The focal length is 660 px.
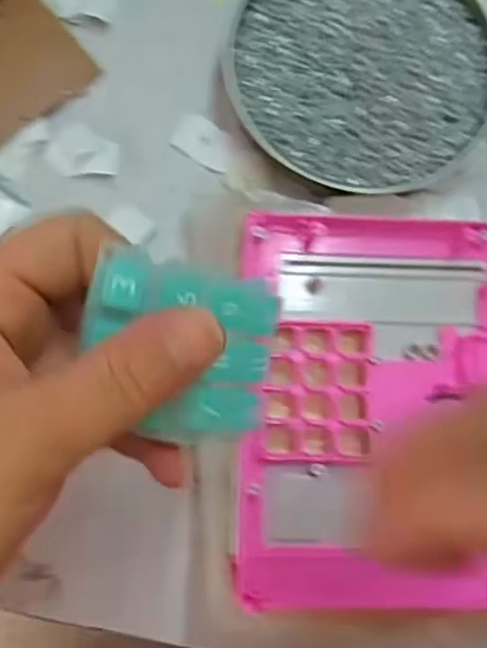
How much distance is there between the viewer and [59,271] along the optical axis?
181mm

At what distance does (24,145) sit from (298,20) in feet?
0.504

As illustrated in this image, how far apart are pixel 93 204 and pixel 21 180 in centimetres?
3.7

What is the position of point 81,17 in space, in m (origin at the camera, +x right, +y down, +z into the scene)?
(-0.084, -0.159, 0.338)

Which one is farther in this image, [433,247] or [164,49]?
[164,49]

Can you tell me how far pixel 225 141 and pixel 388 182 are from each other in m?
0.085

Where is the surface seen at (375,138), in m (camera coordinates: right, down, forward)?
(0.066, -0.093, 0.330)

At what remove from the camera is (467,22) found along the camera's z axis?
337 mm

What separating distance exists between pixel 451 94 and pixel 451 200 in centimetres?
5.2

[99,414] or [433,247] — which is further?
[433,247]

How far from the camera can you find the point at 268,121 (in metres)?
0.331

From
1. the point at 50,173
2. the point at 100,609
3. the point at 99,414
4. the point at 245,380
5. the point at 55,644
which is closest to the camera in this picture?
the point at 99,414

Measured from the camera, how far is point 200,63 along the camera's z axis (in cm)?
34.2

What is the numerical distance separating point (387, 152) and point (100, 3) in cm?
16.8

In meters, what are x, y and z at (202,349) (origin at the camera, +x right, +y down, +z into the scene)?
(-0.010, 0.006, 0.159)

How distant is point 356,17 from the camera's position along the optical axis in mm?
337

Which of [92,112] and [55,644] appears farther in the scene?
[55,644]

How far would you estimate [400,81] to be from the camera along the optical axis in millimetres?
332

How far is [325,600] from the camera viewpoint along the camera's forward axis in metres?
0.248

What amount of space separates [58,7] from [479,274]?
249mm

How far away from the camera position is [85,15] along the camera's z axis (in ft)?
1.111

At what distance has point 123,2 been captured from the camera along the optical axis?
343mm

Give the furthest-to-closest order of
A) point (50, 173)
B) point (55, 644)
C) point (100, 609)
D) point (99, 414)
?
1. point (55, 644)
2. point (50, 173)
3. point (100, 609)
4. point (99, 414)
